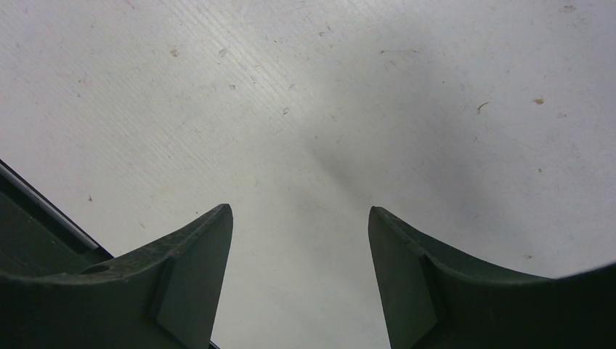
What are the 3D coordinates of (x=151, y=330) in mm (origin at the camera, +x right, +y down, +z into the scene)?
(-35, 35, 71)

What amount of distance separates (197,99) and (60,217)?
0.191m

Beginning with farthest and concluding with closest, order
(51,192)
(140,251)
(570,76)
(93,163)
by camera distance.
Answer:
(51,192), (93,163), (570,76), (140,251)

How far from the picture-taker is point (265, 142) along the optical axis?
0.216 metres

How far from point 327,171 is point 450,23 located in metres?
0.112

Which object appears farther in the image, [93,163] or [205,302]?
[93,163]

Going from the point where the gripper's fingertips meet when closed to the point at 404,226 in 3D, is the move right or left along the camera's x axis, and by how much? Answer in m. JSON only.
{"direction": "right", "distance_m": 0.039}

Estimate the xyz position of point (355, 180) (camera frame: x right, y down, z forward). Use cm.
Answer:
(3.4, 0.4, 21.5)

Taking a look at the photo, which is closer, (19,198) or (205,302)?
(205,302)

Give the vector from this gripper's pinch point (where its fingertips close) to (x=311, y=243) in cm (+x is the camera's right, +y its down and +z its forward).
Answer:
(0.7, 3.5, 9.3)

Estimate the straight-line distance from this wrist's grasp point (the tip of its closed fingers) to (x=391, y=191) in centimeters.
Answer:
8.8

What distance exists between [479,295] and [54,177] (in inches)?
12.80

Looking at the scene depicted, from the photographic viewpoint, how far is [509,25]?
16.2 cm

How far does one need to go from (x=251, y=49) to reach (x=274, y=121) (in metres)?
0.046

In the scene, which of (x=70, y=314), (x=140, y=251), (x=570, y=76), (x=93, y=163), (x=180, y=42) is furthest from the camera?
(x=93, y=163)

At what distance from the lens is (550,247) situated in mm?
206

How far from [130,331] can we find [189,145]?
0.181 meters

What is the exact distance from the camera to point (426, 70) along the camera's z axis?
17.9 centimetres

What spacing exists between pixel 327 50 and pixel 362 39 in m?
0.021

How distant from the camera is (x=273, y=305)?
278 millimetres

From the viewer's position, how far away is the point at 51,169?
26.4 cm

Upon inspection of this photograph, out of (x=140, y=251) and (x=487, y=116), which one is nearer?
(x=140, y=251)

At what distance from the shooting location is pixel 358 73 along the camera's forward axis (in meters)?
0.187

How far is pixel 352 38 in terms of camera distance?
0.180 m

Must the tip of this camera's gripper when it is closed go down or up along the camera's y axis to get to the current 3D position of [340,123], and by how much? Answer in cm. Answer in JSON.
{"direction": "up", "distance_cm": 5.1}

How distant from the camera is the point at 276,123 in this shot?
0.686 ft

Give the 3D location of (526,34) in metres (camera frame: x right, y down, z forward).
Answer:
(0.115, -0.073, 0.163)
